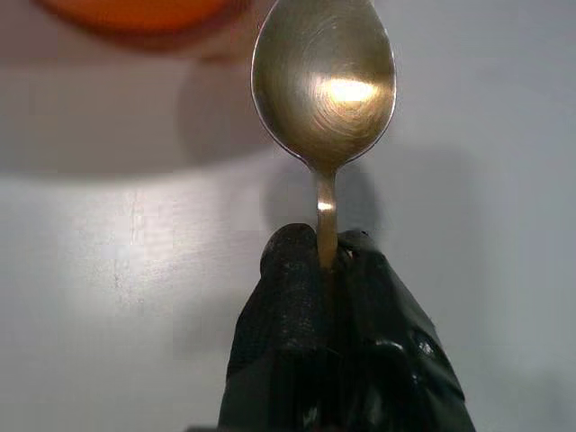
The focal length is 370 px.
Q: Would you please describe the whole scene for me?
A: A black two-fingered gripper holds a shiny metal spoon by its handle, above a smooth, pale grey surface. Part of a rounded orange object shows at the top left, and soft shadows and a bright reflection fall across the surface.
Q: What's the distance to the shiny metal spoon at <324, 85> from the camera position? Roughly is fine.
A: ~102 millimetres
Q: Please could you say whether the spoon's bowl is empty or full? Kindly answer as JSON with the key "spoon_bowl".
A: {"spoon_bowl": "empty"}
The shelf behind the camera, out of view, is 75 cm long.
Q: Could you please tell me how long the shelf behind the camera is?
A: It is 75 cm long.
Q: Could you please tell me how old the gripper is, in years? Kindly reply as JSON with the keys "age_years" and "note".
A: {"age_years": null, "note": "The gripper's age can't be told from the photo."}
